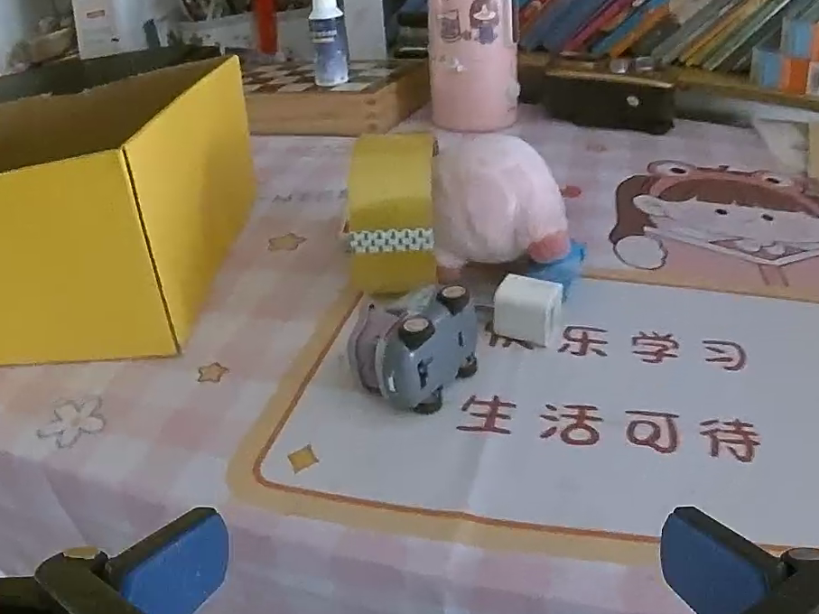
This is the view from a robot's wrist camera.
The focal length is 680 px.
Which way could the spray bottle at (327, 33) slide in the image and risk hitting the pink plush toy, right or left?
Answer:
Right.
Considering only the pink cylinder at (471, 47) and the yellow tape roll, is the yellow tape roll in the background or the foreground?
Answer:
The foreground.
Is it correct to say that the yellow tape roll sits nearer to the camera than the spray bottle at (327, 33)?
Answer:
Yes.
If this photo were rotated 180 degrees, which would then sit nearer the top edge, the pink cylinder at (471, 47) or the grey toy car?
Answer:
The grey toy car.
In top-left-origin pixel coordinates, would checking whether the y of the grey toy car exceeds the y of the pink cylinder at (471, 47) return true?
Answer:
Yes.
